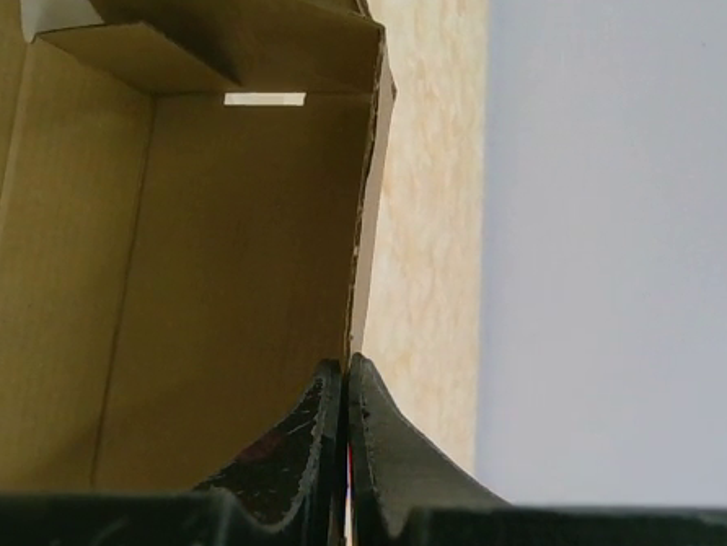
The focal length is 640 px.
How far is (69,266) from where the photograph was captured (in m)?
0.190

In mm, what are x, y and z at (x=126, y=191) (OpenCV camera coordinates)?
(-77, -26, 207)

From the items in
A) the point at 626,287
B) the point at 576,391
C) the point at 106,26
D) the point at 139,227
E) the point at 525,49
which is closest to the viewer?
the point at 106,26

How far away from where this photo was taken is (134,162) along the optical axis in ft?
0.687

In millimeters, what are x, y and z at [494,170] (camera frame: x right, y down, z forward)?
(133, -104, 648)

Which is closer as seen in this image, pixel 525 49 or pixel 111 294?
pixel 111 294

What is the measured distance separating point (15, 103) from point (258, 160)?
68mm

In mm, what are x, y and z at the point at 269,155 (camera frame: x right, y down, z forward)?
(-29, -36, 198)

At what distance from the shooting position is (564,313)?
672 millimetres

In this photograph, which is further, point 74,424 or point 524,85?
point 524,85

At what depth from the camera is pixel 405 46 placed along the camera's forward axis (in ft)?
1.370

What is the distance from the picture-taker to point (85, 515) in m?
0.033

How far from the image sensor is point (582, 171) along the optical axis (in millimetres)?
613

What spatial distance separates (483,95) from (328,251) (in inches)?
18.00

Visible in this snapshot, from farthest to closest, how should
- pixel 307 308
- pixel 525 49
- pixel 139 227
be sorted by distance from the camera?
pixel 525 49 → pixel 139 227 → pixel 307 308

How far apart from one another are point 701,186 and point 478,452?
400 millimetres

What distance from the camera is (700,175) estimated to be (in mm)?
570

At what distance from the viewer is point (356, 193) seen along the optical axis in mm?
189

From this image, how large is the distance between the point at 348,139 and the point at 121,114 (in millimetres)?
74

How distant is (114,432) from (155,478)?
0.020m

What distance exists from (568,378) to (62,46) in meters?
0.630

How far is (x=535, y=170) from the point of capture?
0.631 metres

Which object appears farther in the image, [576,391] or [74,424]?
[576,391]
